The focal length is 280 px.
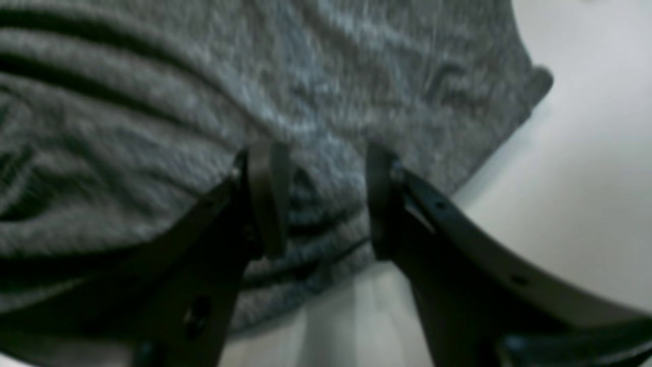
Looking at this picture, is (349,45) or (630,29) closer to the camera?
(349,45)

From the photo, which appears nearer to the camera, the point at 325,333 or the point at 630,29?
the point at 325,333

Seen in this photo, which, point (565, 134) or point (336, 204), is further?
point (565, 134)

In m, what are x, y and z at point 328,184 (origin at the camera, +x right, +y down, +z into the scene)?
(0.001, 0.000, 0.112)

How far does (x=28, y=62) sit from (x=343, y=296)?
0.17 metres

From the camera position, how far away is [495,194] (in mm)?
143

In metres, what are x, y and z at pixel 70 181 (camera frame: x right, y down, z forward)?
(-0.100, -0.001, 0.108)

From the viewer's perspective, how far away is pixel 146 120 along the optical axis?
4.58 inches

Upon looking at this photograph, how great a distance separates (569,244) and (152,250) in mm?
186

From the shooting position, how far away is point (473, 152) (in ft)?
0.41

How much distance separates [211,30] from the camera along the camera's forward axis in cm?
12.7

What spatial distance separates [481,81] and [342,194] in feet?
0.29

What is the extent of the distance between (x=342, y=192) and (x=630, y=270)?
0.545 feet

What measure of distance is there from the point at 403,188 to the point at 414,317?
0.247 ft

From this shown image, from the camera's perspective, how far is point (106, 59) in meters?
0.12

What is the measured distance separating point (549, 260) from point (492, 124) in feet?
0.26

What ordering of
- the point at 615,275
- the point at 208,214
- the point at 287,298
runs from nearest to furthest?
the point at 208,214
the point at 287,298
the point at 615,275

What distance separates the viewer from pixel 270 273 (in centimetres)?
10.9

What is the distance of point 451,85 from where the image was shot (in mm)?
132

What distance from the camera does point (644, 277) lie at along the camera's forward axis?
5.81 inches

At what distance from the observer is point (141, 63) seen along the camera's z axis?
0.12 meters

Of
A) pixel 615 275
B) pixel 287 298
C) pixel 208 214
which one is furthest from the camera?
pixel 615 275

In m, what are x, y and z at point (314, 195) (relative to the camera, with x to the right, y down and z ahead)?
(-0.005, 0.005, 0.113)
